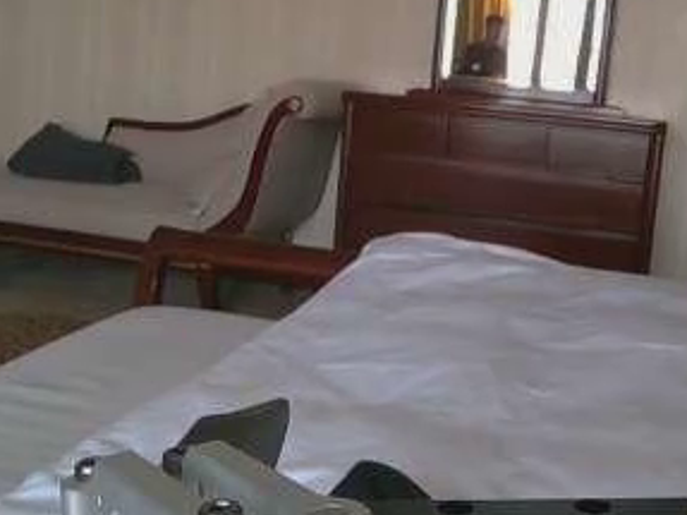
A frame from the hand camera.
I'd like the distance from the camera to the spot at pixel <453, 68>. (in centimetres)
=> 360.6 centimetres
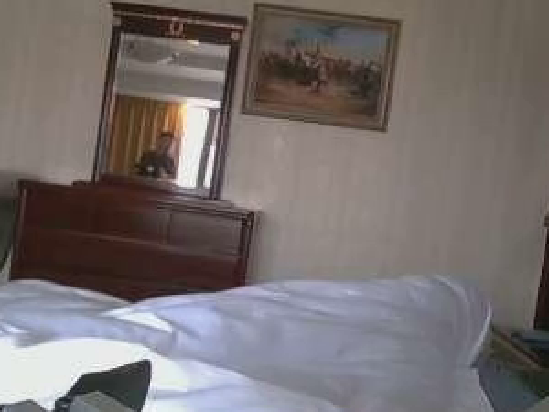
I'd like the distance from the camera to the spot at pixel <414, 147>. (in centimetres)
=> 378.0 centimetres
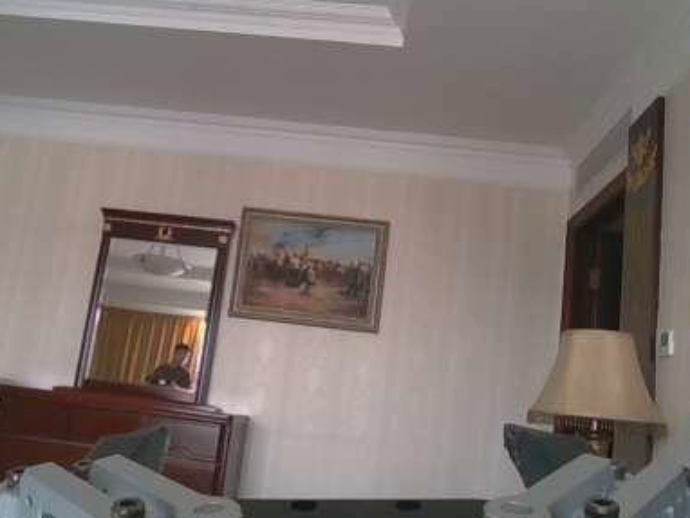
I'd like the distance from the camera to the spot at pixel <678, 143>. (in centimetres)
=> 246.7 centimetres
